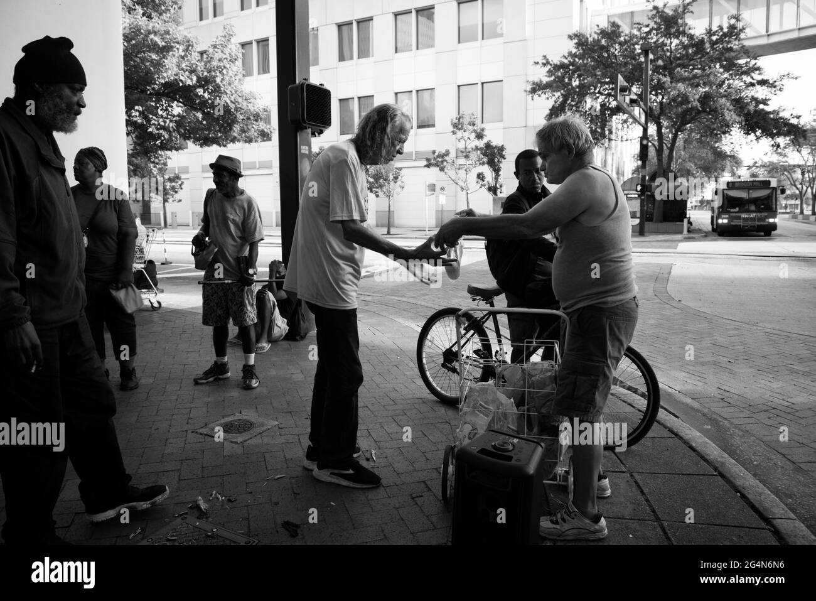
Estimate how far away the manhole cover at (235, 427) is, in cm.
455.5
